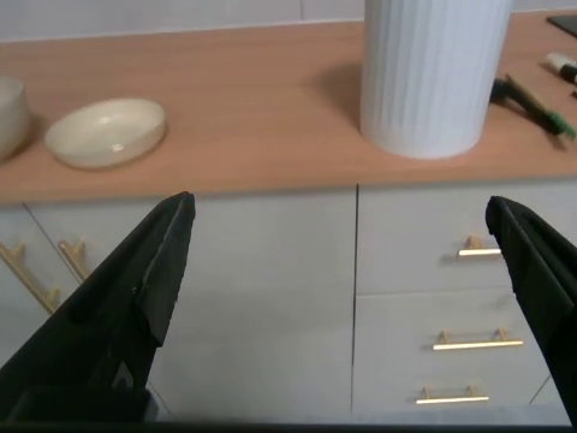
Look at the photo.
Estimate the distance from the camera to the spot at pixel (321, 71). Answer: The spot at pixel (321, 71) is at a depth of 59.6 centimeters.
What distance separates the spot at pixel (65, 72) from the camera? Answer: The camera is separated from the spot at pixel (65, 72) by 67.7 centimeters.
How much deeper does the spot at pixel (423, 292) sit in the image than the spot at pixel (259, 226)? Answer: Subtracting the depth of the spot at pixel (259, 226) from that of the spot at pixel (423, 292) gives 10.4 centimeters.
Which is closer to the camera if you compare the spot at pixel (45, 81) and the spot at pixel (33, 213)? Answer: Of the spot at pixel (45, 81) and the spot at pixel (33, 213), nearest the camera position is the spot at pixel (33, 213).
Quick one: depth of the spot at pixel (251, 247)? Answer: In this image, the depth of the spot at pixel (251, 247) is roughly 51.1 centimeters.
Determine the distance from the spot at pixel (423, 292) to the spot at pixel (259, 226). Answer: Taking depth into account, the spot at pixel (423, 292) and the spot at pixel (259, 226) are 28.0 centimeters apart.
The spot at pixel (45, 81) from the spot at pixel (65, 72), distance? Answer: The direct distance between the spot at pixel (45, 81) and the spot at pixel (65, 72) works out to 3.6 centimeters.
